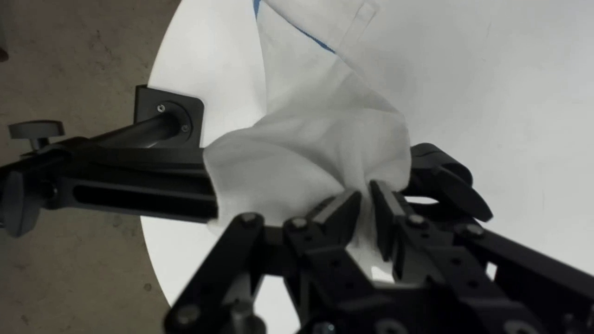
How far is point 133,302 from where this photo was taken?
147.2 cm

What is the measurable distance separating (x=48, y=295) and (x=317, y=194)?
1.817 meters

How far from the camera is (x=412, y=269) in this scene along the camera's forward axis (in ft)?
0.375

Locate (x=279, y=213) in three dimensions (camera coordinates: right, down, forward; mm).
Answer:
(-9, 23, 169)

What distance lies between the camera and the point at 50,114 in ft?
4.120

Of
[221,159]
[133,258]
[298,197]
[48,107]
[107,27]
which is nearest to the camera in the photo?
[298,197]

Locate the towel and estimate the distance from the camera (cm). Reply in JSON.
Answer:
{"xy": [301, 144], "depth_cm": 20.0}

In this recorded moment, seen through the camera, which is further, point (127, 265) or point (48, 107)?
point (127, 265)

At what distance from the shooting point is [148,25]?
44.30 inches

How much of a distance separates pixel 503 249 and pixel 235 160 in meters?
0.135

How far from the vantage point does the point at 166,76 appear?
0.425 metres

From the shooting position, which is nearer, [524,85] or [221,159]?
[221,159]

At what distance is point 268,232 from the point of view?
4.91 inches

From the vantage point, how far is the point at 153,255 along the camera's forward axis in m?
0.509

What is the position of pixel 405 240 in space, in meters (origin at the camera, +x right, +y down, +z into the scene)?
(0.038, 0.026, 0.120)

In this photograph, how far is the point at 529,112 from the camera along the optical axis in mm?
380

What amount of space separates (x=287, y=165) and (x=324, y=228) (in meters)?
0.063

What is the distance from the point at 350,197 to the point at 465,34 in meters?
0.309
